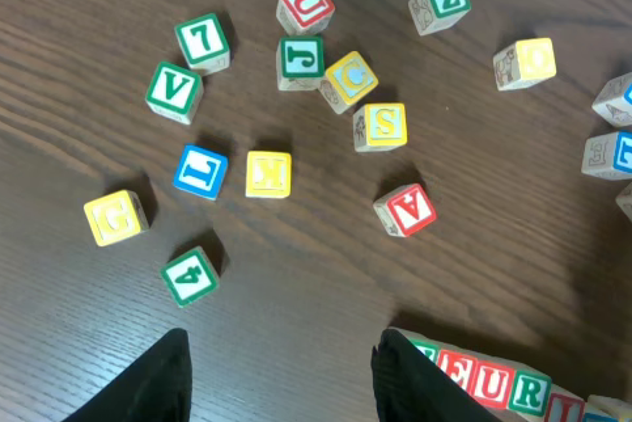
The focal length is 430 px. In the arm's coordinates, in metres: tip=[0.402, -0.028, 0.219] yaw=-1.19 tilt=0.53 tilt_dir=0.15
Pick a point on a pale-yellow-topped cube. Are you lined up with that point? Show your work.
Pale-yellow-topped cube: pixel (268, 164)
Going straight down, the gripper lands at: (236, 266)
Gap right in the picture ~ 0.020 m
Gap up in the picture ~ 0.073 m
Picture right, in the arm's axes = (cos(yaw), sin(yaw)) = (cos(-1.19), sin(-1.19)) = (0.372, -0.928)
Picture up, in the arm's axes = (-sin(yaw), cos(yaw)) = (0.928, 0.372)
Move = gap right * picture right + gap up * picture up = 0.020 * (0.372, -0.928) + 0.073 * (0.928, 0.372) = (0.075, 0.009) m
Target = tip + move = (0.402, -0.028) + (0.075, 0.009) = (0.477, -0.019) m
Distance to move = sqrt(0.075**2 + 0.009**2) = 0.076 m
Lined up (within 0.02 m)? 0.076 >= 0.02, so no
